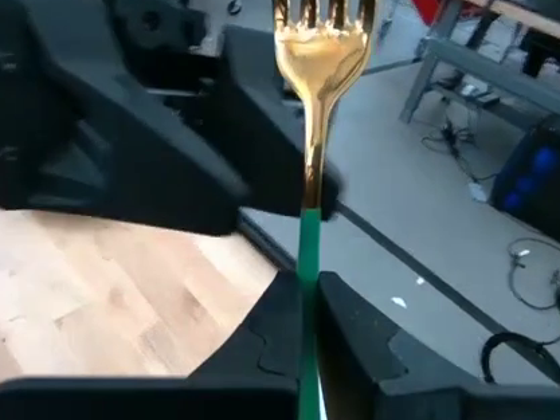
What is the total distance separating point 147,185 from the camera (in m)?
0.10

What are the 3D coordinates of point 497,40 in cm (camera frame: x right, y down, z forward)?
(146.0, -113.7, 296.7)

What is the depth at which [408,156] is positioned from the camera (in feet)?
8.45

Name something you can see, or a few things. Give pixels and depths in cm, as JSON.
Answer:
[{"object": "green handle", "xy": [306, 271], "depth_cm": 10.1}]

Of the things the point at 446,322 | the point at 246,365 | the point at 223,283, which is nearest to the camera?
the point at 246,365

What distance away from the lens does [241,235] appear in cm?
60.4

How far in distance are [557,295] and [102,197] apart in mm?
2230

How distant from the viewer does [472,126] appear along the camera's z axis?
9.516ft

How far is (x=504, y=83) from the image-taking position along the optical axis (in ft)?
7.67

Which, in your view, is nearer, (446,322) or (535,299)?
(446,322)

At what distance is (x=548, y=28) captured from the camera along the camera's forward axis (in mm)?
2118

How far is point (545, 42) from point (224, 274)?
2.43 m

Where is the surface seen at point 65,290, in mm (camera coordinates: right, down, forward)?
(-243, 91, 482)

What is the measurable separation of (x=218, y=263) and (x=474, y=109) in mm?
2527

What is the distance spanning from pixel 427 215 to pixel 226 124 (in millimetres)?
2171

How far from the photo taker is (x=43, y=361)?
419 millimetres

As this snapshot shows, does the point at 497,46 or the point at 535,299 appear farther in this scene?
the point at 497,46

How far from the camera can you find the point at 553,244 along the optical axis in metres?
2.21
